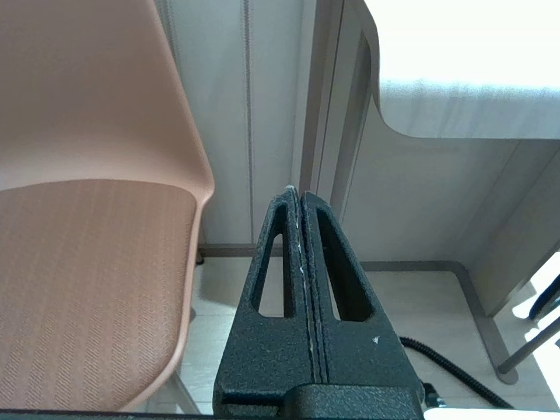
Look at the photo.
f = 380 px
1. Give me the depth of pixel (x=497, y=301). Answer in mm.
About 1123 millimeters.
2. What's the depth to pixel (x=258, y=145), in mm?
About 915 millimeters.
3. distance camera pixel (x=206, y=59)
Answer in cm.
About 74 centimeters.
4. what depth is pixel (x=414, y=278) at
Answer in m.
About 1.25 meters.
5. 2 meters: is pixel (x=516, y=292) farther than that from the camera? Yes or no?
No.
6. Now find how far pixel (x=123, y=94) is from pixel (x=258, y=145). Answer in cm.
About 38 centimeters.
